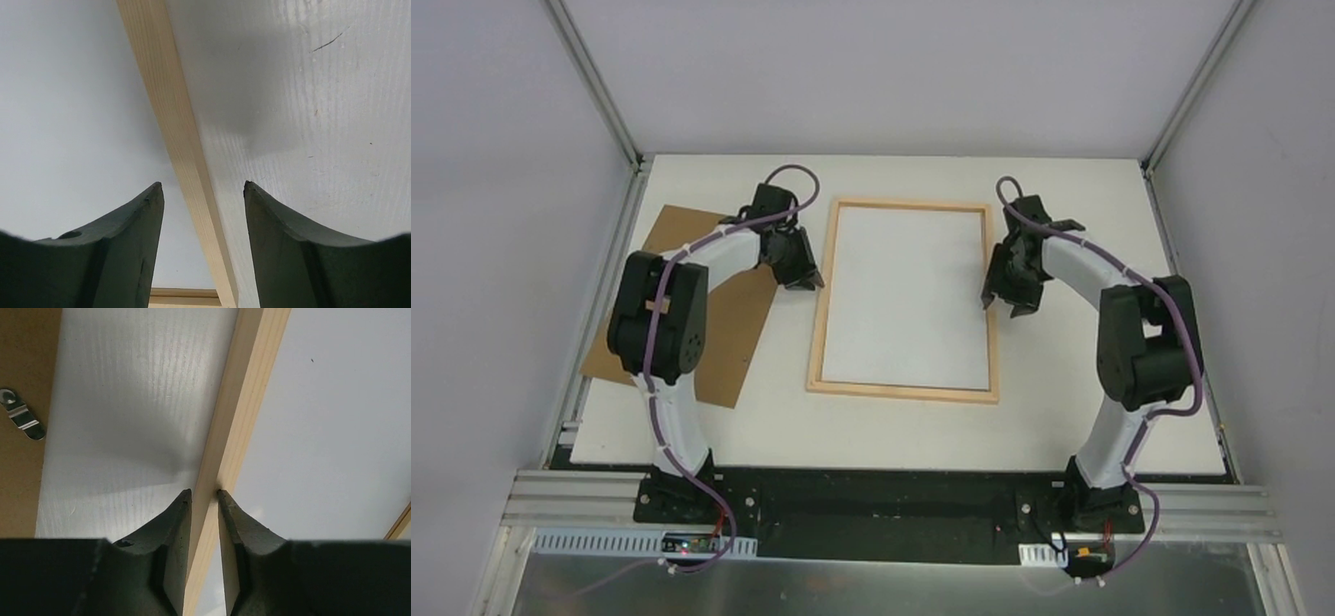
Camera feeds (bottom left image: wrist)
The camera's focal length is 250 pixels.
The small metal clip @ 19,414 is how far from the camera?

Roughly 0.102 m.

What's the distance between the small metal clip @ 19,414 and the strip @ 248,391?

Roughly 0.102 m.

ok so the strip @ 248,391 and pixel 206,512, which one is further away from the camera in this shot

Pixel 206,512.

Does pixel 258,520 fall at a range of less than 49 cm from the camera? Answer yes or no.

Yes.

